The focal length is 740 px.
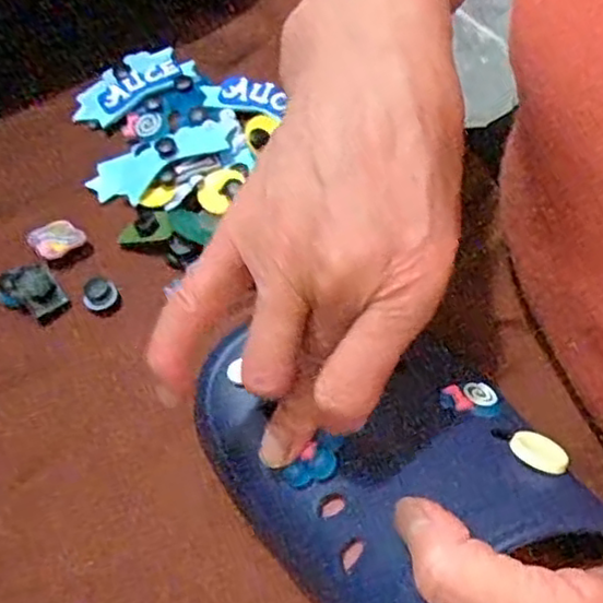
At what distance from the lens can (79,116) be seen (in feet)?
1.363

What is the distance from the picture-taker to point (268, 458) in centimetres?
26.2

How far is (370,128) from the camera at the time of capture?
0.725 ft

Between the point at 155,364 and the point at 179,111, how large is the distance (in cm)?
22.0

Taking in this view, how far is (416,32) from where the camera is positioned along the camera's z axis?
0.760ft

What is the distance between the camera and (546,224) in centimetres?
27.2

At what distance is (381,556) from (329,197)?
0.380 ft

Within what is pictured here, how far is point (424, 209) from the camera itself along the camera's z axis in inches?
8.43

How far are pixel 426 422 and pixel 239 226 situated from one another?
0.102 meters

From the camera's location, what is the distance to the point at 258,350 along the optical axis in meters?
0.227

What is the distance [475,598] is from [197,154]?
26.3 centimetres

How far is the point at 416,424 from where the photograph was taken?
26.6 cm

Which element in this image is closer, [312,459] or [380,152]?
[380,152]

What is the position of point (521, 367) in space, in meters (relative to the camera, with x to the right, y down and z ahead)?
(0.102, 0.031, 0.333)

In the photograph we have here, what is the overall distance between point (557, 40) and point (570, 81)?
0.044 ft

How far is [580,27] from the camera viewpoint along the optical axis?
0.209 meters

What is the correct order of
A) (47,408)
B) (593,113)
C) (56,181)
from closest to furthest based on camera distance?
(593,113), (47,408), (56,181)

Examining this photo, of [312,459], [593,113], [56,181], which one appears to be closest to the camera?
[593,113]

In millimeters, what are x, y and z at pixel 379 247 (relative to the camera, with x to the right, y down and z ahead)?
(23, -16, 211)

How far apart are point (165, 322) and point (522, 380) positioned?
17.9cm

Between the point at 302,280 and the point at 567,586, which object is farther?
the point at 302,280

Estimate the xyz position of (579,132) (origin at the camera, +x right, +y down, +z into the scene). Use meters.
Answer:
(0.086, -0.052, 0.221)

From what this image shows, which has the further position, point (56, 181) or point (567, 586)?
point (56, 181)
